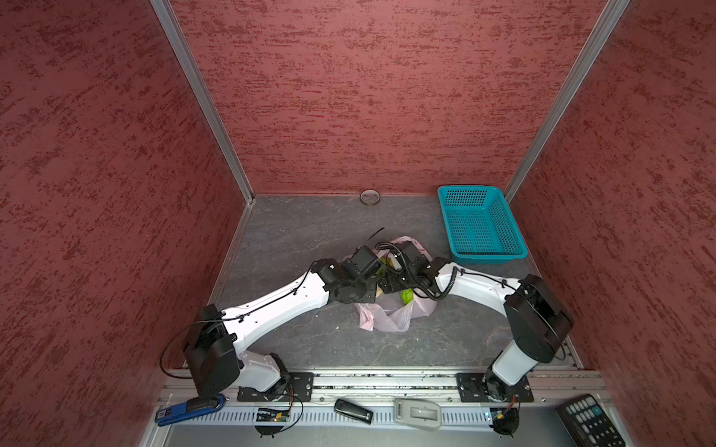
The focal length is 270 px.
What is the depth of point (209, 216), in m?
0.975
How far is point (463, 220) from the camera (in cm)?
115.4
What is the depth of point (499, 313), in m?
0.901
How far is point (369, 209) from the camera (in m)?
1.204
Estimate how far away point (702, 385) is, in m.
0.546
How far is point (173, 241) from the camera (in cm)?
77.9
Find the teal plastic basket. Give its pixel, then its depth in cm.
(481, 227), 113.0 cm
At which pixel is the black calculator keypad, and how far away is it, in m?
(584, 419), 0.691 m
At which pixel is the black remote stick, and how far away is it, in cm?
(342, 406), 68.9 cm
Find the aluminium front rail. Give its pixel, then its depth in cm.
(353, 387), 76.5 cm
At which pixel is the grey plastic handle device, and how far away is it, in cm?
(426, 414), 69.4 cm
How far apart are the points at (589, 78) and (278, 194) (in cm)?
121.8
